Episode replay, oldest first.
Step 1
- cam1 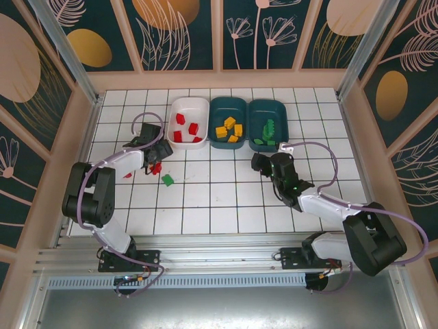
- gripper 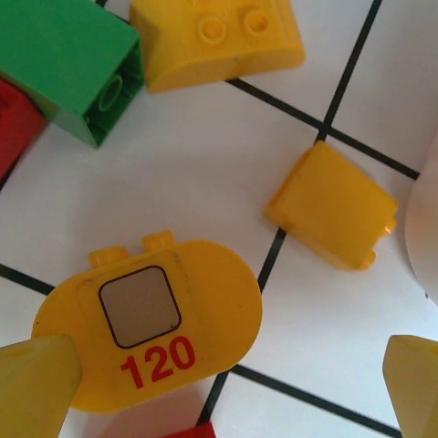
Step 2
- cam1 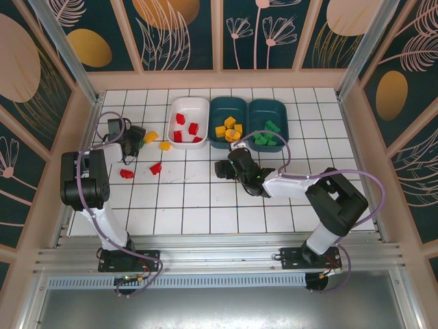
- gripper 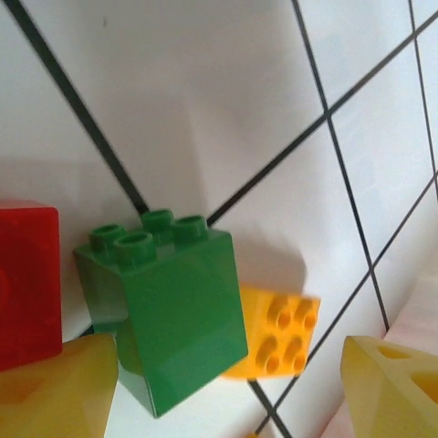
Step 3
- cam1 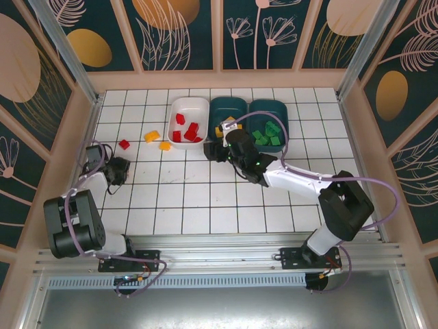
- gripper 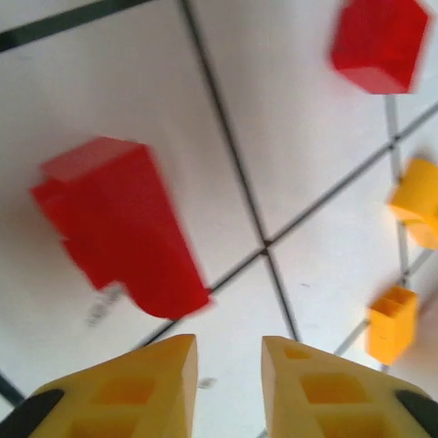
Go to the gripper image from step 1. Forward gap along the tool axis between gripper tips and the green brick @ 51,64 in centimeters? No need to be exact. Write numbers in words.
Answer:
Four centimetres
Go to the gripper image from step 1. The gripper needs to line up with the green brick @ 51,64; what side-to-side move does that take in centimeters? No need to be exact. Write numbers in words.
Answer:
Left five centimetres
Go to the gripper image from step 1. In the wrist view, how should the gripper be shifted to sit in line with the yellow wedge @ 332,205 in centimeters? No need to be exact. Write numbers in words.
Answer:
Right four centimetres, then up two centimetres
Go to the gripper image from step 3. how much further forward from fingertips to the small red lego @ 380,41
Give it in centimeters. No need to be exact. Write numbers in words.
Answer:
Eight centimetres
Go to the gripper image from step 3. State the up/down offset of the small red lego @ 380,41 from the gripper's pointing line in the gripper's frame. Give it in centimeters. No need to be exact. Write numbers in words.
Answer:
Up seven centimetres
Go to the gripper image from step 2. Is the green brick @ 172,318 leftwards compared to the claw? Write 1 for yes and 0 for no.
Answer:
1
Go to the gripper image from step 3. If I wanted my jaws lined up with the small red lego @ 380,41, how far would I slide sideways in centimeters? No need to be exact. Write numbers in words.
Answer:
Right six centimetres
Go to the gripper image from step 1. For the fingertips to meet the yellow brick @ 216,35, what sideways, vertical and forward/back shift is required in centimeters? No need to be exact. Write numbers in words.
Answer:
Left zero centimetres, then up seven centimetres, then forward seven centimetres
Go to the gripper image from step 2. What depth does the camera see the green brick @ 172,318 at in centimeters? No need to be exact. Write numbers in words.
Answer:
Nine centimetres
